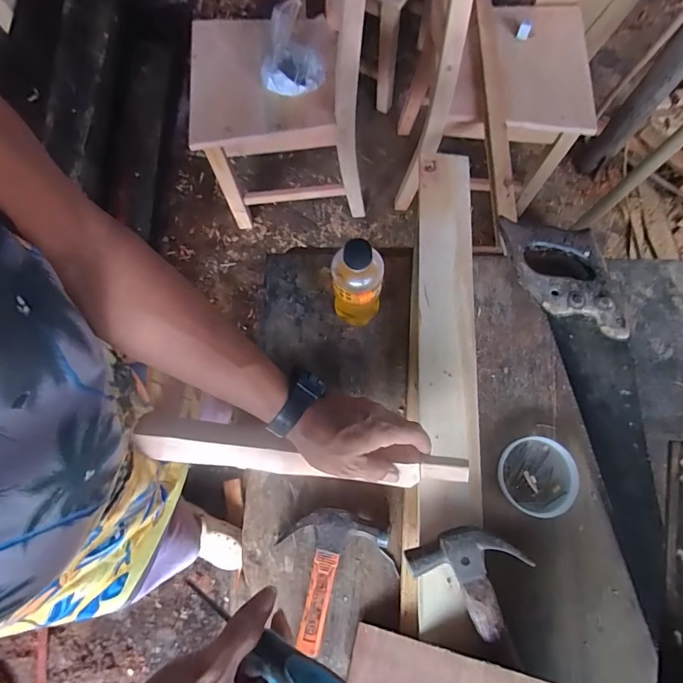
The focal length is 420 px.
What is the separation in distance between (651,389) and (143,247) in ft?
2.045

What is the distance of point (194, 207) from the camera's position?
157.3 centimetres

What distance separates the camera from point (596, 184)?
1.497 m

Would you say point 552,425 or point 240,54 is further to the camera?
point 240,54

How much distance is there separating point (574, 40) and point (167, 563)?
1.615 m

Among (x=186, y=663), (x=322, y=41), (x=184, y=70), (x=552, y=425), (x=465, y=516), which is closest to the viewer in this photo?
(x=186, y=663)

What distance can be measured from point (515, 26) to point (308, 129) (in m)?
0.668

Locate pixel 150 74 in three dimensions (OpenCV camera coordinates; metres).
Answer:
(-0.720, -1.006, 1.570)

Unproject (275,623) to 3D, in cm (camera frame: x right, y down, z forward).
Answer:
(-5.5, 23.6, 34.8)

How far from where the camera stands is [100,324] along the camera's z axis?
36.3 centimetres

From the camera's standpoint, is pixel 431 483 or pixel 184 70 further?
pixel 184 70

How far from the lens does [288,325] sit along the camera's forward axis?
0.590m

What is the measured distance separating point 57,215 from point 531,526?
56.2cm

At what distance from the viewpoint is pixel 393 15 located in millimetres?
1365

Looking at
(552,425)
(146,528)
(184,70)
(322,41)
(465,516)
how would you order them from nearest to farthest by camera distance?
1. (465,516)
2. (552,425)
3. (146,528)
4. (322,41)
5. (184,70)

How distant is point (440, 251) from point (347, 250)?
204 millimetres

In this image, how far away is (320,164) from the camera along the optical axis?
1610 millimetres

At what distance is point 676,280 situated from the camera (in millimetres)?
585

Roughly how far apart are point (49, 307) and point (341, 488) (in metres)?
0.380

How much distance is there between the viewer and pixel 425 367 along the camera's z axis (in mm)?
535

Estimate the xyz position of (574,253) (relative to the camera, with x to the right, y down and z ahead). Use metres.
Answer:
(0.320, -0.122, 0.571)

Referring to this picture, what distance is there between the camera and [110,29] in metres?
1.508
